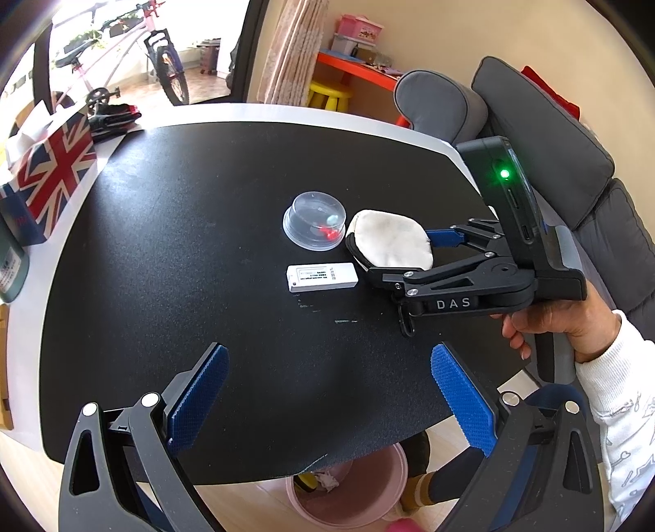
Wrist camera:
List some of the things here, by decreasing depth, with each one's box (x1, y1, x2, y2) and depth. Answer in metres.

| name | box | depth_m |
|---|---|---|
| yellow stool | [307, 80, 352, 113] | 1.101 |
| clear plastic container | [283, 192, 346, 251] | 0.211 |
| small white box | [287, 263, 358, 293] | 0.196 |

